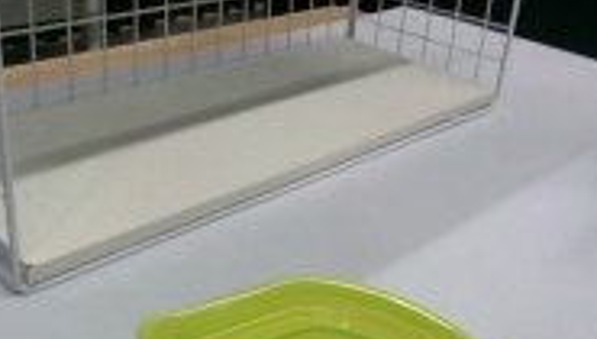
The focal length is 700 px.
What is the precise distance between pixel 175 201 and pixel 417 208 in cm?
14.1

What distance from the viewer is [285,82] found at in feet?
1.73

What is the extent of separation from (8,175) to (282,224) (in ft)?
0.50

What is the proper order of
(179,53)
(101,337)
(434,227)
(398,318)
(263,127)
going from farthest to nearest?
1. (179,53)
2. (263,127)
3. (434,227)
4. (101,337)
5. (398,318)

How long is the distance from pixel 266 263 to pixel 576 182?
227mm

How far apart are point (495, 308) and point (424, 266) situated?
0.133ft

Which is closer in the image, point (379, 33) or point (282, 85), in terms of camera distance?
point (282, 85)

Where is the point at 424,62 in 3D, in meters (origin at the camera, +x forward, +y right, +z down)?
(0.622, 0.109, -0.094)

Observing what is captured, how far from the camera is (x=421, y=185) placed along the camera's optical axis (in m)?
0.43

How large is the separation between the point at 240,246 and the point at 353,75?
0.24 m

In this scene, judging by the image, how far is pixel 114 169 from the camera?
38.3 cm

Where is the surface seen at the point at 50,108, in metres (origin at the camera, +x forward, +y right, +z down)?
(0.447, -0.163, -0.040)

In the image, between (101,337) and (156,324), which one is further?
(101,337)

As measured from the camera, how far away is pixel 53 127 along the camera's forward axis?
1.379 ft

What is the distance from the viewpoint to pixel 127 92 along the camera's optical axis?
479mm

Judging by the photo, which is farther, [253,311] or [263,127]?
[263,127]

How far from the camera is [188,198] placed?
14.40 inches

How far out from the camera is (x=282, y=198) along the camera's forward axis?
0.40m

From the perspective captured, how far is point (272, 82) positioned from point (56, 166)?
0.645ft

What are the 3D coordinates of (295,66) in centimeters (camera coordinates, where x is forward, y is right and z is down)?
(56.5, -0.4, -8.3)

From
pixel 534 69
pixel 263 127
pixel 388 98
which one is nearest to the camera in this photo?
pixel 263 127

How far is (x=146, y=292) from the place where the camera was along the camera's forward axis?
0.32 meters

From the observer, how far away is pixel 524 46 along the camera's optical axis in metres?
0.73
